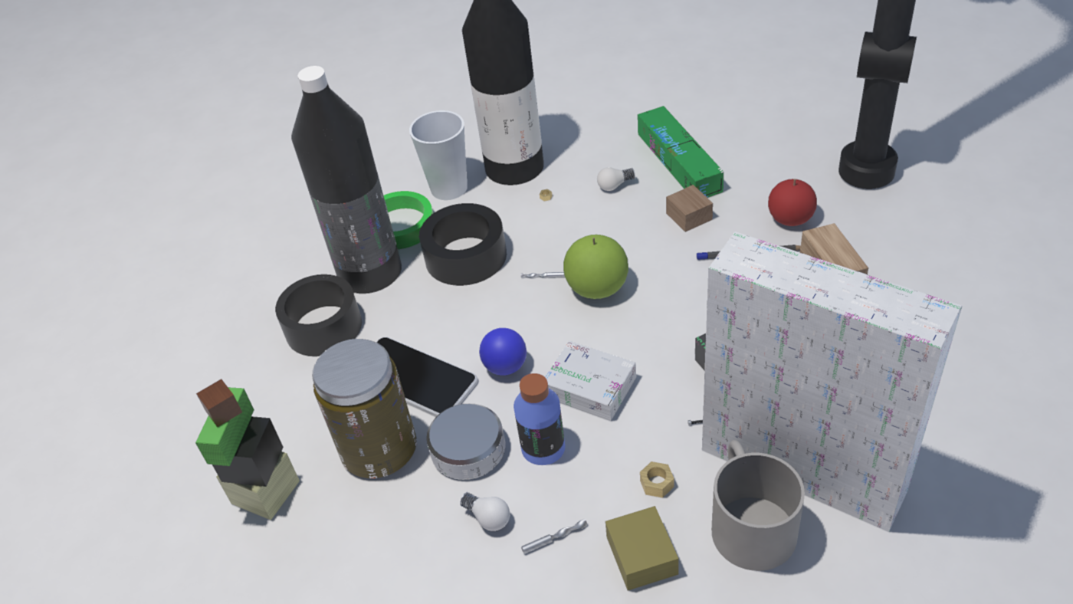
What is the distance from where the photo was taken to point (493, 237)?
1.308 metres

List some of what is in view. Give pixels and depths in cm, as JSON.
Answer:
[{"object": "block", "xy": [226, 434], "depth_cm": 100.4}]

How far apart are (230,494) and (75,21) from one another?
1.263m

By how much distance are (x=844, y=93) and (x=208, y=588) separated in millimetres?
1132

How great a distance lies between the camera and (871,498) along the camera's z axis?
99.1cm

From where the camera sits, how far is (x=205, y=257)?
1411 mm

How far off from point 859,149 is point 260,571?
92.6cm

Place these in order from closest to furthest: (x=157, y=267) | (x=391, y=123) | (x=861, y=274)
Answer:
(x=861, y=274) < (x=157, y=267) < (x=391, y=123)

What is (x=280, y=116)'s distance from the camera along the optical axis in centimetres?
164.1

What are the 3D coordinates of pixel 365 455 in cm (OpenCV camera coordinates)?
(-18.4, 16.5, 108.0)

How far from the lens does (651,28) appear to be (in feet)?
5.641

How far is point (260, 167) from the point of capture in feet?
5.076

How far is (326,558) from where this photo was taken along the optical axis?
105.2 centimetres

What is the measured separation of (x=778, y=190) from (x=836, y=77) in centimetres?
36.2

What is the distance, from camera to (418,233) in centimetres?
137.8

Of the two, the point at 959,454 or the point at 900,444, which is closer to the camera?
the point at 900,444

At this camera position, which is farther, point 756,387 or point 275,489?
point 275,489

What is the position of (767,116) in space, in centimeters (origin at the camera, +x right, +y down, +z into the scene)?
(34.9, -28.1, 151.5)
